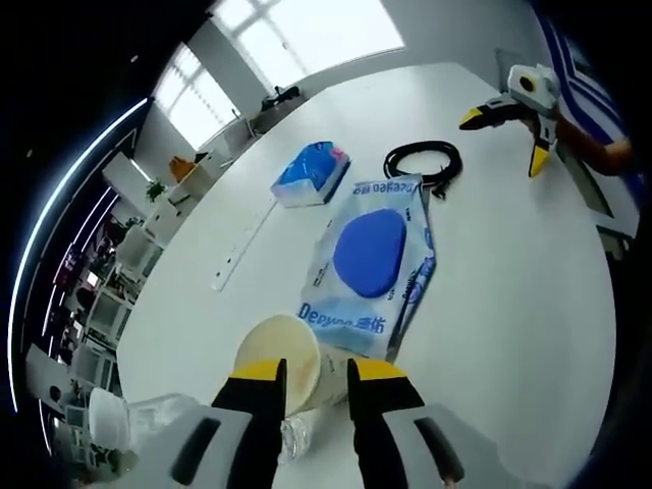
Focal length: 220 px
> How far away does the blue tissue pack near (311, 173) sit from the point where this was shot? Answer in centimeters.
About 33.6cm from the camera.
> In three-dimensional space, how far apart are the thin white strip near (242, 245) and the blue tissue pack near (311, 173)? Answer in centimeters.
The distance is about 19.1cm.
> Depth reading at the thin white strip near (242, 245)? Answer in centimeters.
About 40.6cm from the camera.
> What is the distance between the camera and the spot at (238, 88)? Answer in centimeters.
214.2cm or so.
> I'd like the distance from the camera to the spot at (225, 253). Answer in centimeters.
About 42.4cm from the camera.
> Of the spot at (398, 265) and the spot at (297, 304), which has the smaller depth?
Going with the spot at (398, 265).
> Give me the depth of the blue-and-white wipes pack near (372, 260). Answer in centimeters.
About 22.6cm from the camera.
